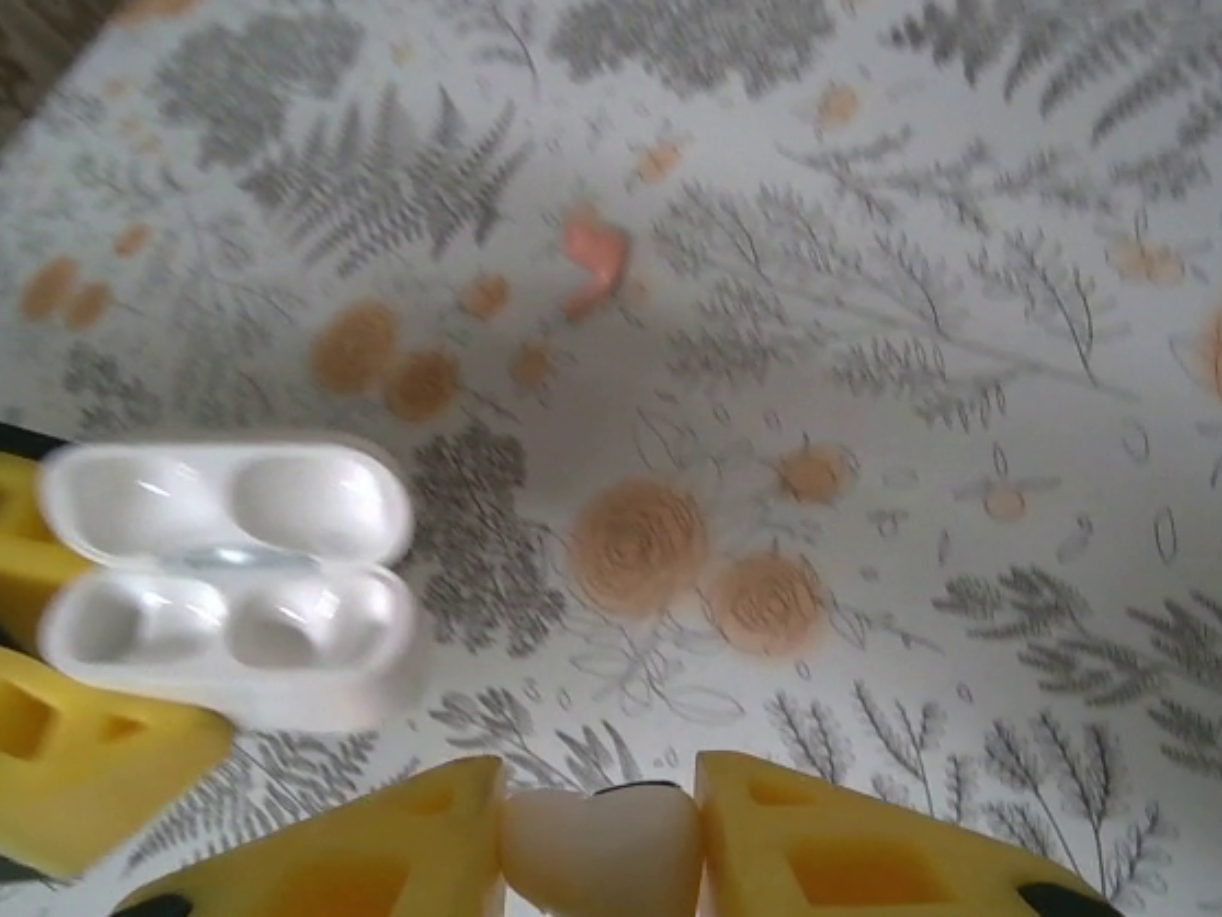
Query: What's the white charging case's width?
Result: 5.7 cm.
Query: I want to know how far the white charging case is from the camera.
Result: 13.7 cm.
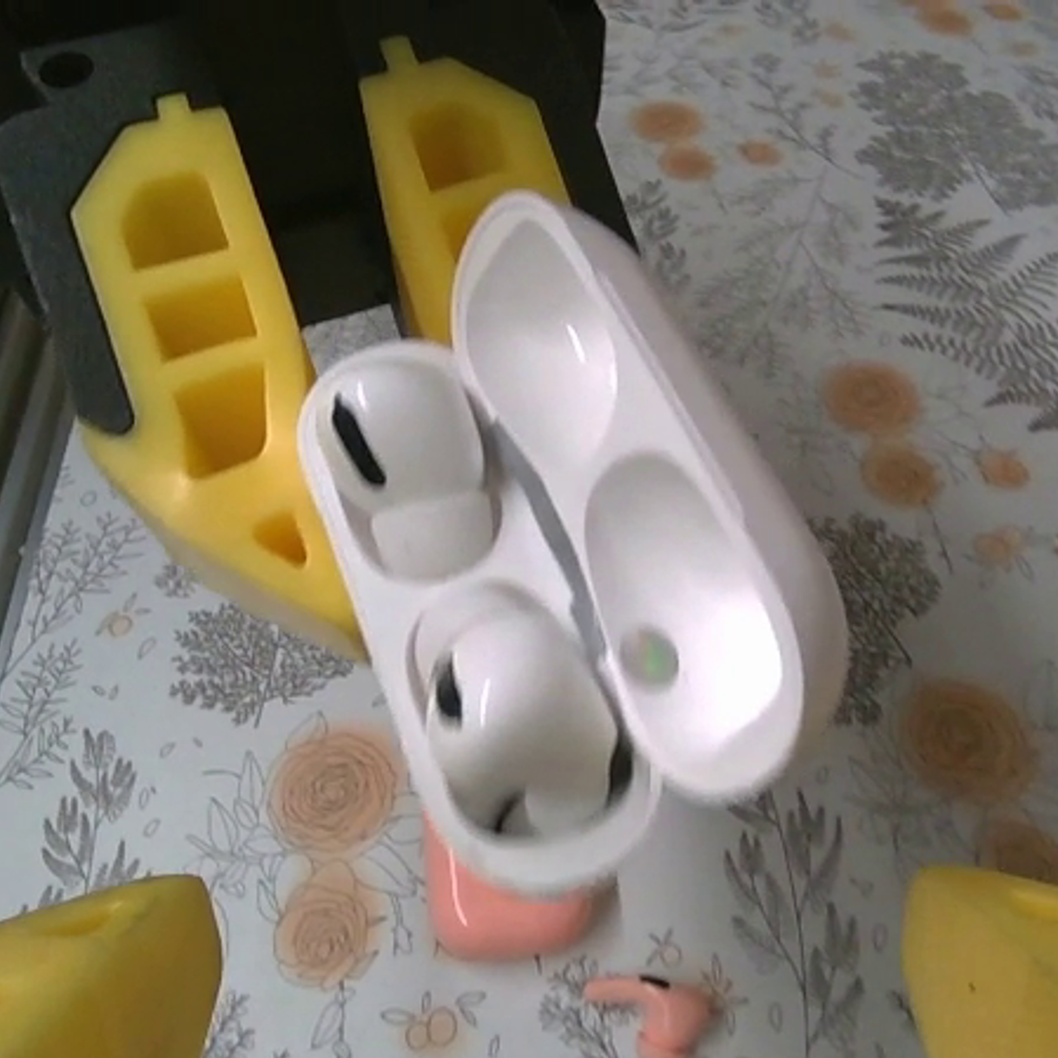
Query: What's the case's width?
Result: 4.0 cm.
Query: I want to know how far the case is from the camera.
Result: 7.9 cm.
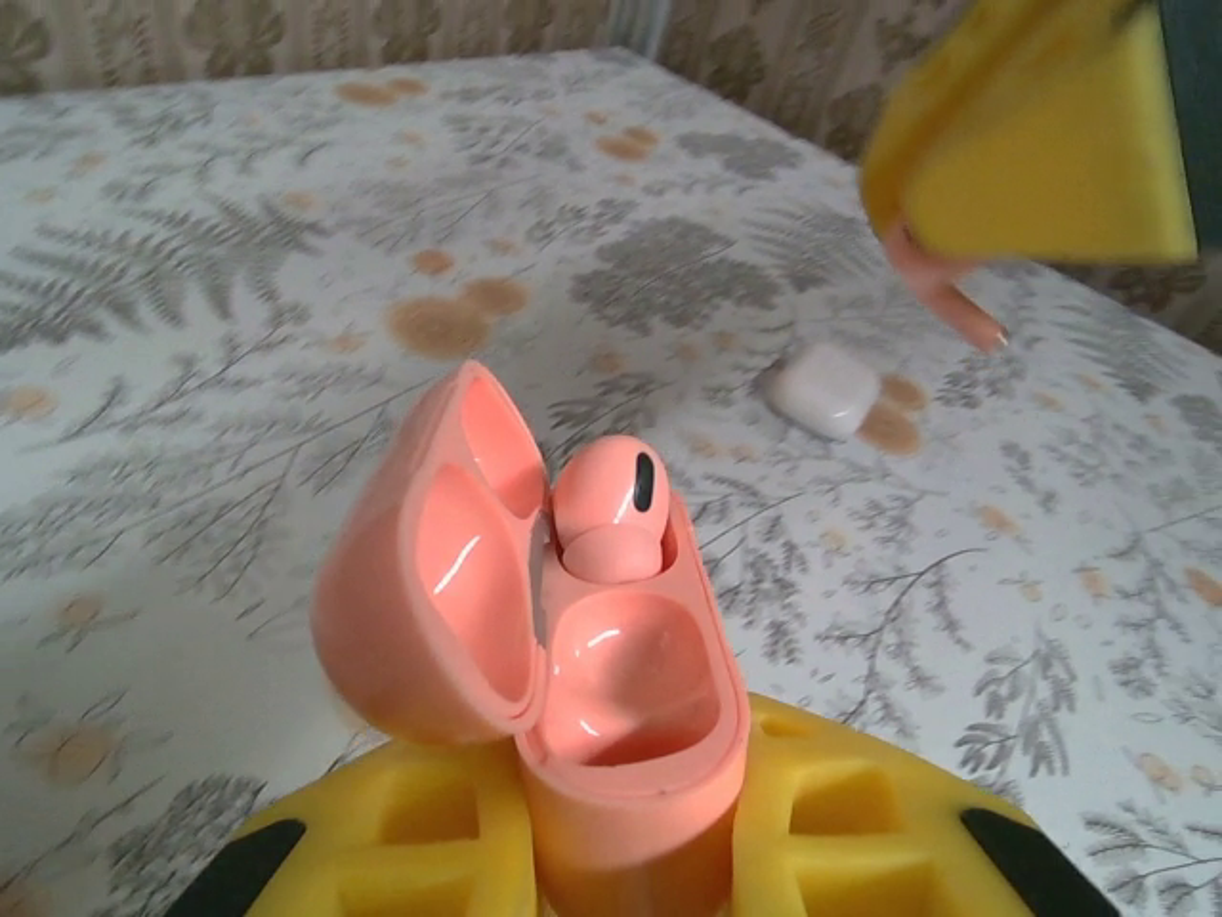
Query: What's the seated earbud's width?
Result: 1.4 cm.
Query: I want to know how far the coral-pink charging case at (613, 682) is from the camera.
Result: 7.4 cm.
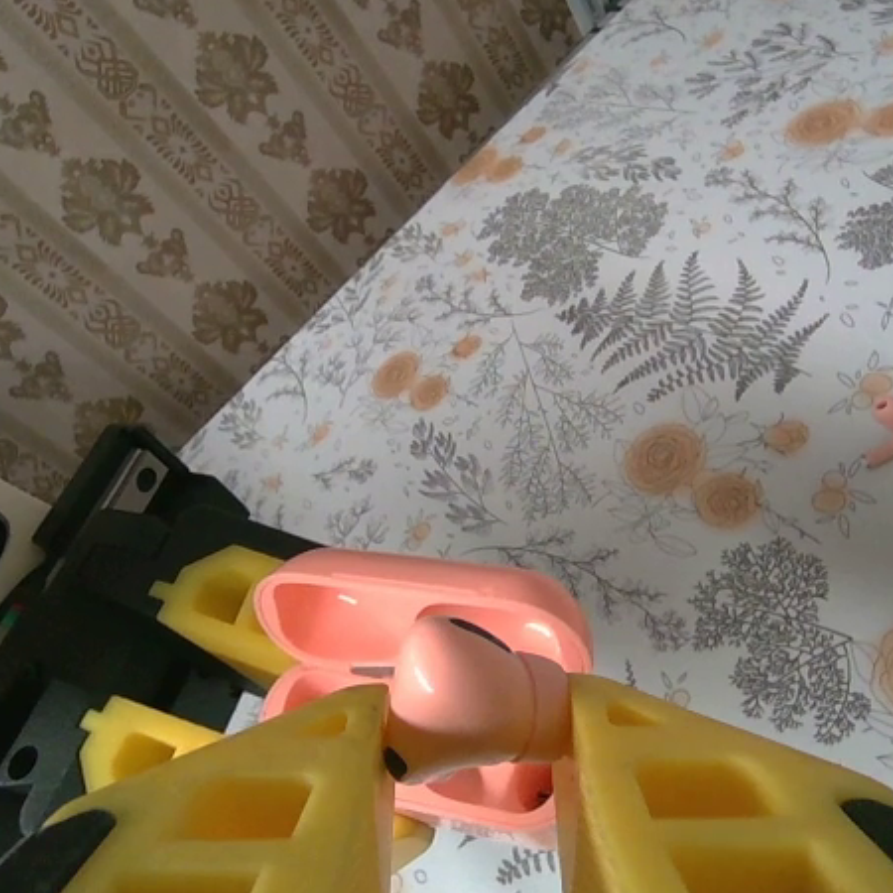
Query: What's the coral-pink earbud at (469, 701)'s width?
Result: 1.4 cm.
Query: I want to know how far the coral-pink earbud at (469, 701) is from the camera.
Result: 7.9 cm.
